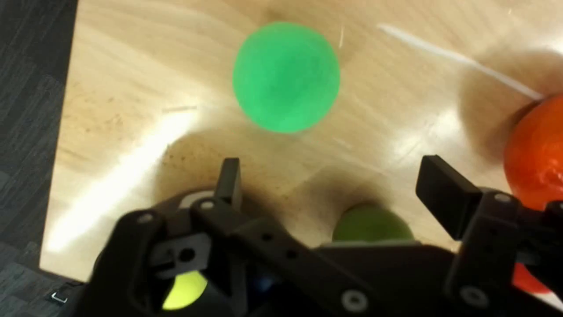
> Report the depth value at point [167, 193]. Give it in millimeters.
Around 273 millimeters.
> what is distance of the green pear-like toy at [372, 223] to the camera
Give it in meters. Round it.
Around 0.23 meters.
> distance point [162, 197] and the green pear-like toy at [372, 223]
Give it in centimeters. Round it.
Around 17 centimeters.
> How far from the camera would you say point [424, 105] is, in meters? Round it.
Around 0.22 meters.
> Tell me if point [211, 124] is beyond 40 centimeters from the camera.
No.
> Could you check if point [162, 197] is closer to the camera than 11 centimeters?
No.
